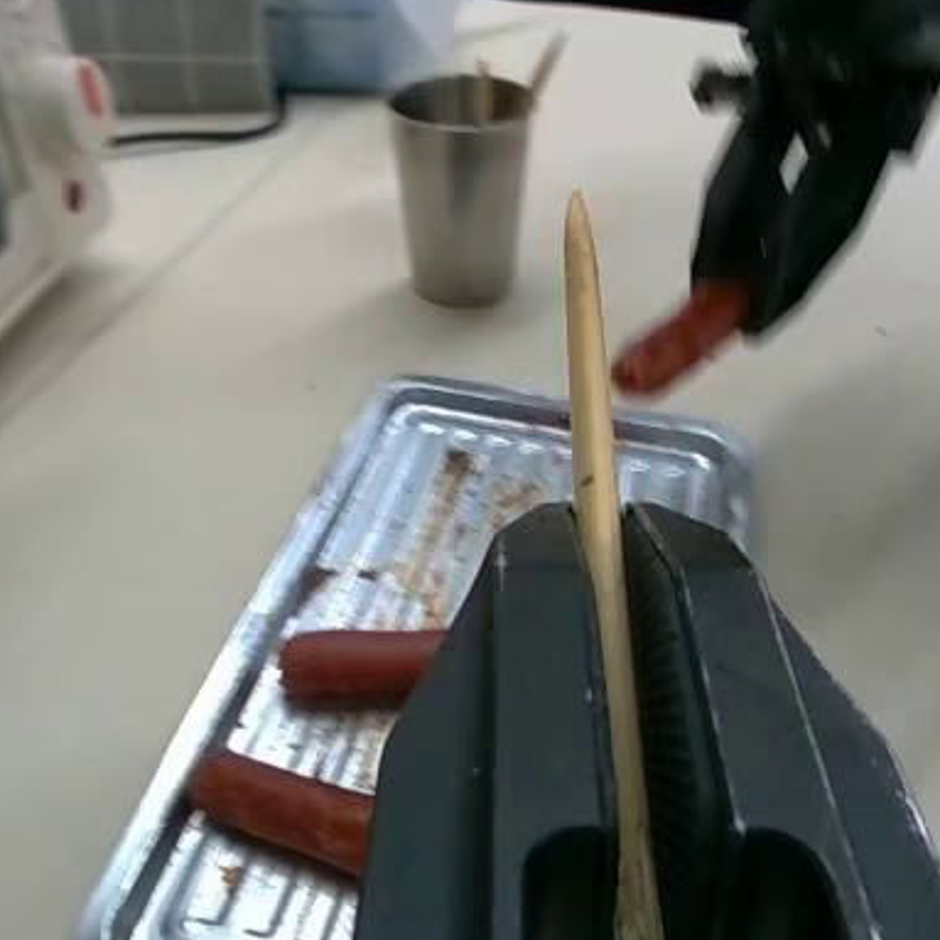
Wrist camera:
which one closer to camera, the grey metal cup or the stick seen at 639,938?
stick

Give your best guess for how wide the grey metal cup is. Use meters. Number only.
0.051

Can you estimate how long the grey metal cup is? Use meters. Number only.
0.095

